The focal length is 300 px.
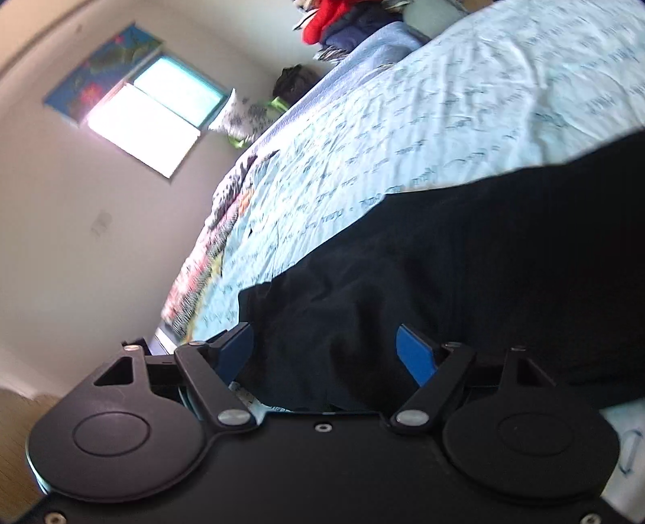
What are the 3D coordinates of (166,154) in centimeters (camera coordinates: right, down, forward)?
(-133.9, -91.9, 222.8)

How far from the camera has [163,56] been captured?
2180 millimetres

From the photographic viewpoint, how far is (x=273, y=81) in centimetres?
283.4

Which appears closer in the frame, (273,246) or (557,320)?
(557,320)

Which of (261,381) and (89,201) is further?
(89,201)

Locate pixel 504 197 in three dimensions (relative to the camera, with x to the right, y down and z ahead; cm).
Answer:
(14.2, -5.1, 20.3)

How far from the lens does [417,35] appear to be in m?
0.82

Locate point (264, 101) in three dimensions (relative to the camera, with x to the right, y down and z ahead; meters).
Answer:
(-0.588, -1.620, 2.706)

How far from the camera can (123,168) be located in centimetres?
199.0

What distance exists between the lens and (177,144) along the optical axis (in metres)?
2.29

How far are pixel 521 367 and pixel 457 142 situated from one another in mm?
288

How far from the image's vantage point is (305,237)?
1.534 feet

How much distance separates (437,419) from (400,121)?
0.45m

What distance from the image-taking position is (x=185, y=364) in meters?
0.08

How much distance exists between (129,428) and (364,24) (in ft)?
6.69

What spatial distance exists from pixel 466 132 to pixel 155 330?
238.2cm

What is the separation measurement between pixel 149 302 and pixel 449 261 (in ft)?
7.69

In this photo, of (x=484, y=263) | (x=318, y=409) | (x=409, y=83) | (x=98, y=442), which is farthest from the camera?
(x=409, y=83)

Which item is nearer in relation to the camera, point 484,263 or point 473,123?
point 484,263

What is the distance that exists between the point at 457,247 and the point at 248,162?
138.9 centimetres

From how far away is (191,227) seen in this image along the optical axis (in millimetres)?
2298

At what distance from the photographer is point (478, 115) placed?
11.13 inches

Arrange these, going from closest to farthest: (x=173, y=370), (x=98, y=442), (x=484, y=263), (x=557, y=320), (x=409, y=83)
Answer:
1. (x=98, y=442)
2. (x=173, y=370)
3. (x=557, y=320)
4. (x=484, y=263)
5. (x=409, y=83)
